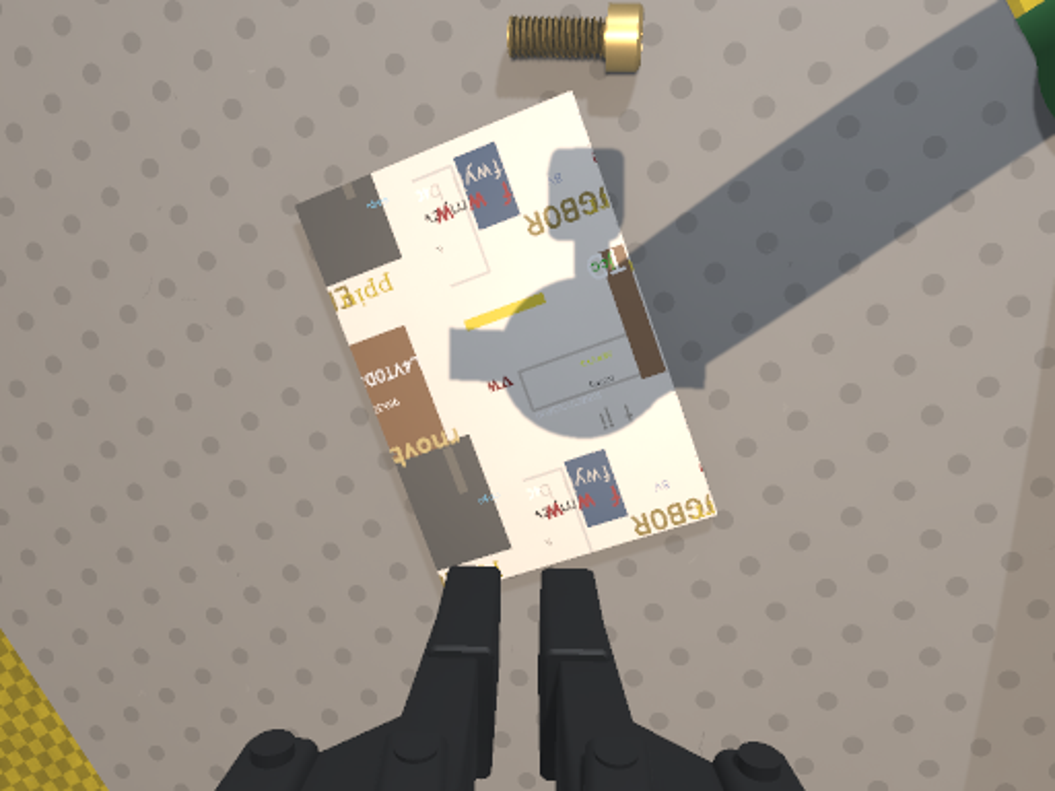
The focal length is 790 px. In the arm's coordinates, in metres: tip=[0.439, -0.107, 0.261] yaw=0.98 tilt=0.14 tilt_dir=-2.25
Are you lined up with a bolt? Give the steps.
Bolt: at (582, 36)
Going straight down, the gripper lands at: (600, 377)
Error right in the picture ≈ -0.015 m
Error up in the picture ≈ 0.168 m
Picture right, in the arm's axes = (cos(yaw), sin(yaw)) = (cos(0.98), sin(0.98)) = (0.557, 0.830)
Picture up, in the arm's axes = (-sin(yaw), cos(yaw)) = (-0.830, 0.557)
Move = error right × picture right + error up × picture up = -0.015 × (0.557, 0.830) + 0.168 × (-0.830, 0.557) = (-0.148, 0.081) m
Target = tip + move = (0.439, -0.107) + (-0.148, 0.081) = (0.291, -0.026) m
Distance to move = √((-0.148)² + 0.081²) = 0.169 m
Lined up (within 0.02 m)? 0.169 ≥ 0.02, so no
